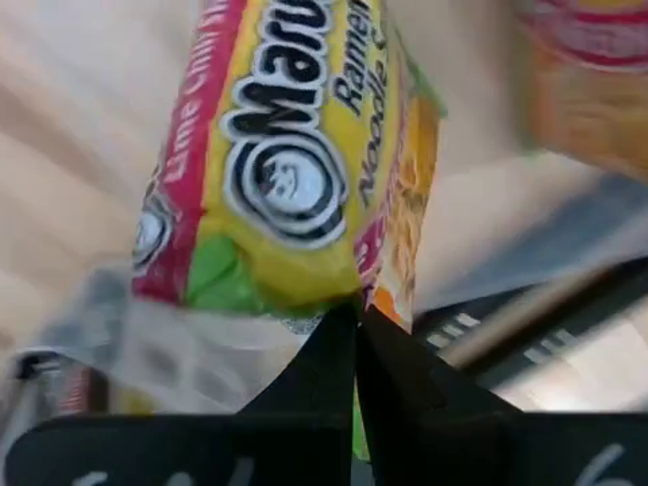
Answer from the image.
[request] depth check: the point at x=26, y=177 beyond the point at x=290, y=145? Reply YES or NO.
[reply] YES
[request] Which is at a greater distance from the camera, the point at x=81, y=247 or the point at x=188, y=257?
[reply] the point at x=81, y=247
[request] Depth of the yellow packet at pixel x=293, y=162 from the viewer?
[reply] around 9.4 cm
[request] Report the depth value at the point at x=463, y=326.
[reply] around 26.4 cm
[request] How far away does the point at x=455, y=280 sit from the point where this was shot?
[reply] around 25.0 cm
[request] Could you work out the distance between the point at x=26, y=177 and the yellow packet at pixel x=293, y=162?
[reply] around 18.6 cm
